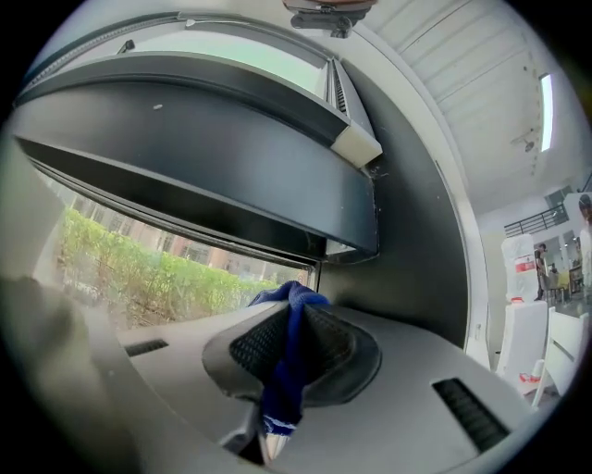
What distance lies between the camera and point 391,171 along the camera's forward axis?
0.093 meters

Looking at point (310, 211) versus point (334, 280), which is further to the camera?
point (334, 280)

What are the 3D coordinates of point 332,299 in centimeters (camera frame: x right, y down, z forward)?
(3.2, 6.0, 12.0)

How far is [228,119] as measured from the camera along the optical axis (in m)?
0.063

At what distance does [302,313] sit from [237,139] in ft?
0.405

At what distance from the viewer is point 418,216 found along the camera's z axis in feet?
0.233

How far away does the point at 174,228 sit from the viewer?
107 mm

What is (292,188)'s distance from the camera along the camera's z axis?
0.070m

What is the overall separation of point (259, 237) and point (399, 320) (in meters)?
0.118

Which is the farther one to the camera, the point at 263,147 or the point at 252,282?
the point at 252,282

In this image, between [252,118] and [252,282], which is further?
[252,282]

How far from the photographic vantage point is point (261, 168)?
65 mm

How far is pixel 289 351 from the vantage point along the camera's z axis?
95 millimetres

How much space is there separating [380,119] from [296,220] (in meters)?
0.147

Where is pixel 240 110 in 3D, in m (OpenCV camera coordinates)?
(-0.037, -0.079, 0.068)

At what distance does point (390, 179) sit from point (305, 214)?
0.080 meters

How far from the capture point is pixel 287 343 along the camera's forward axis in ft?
0.317
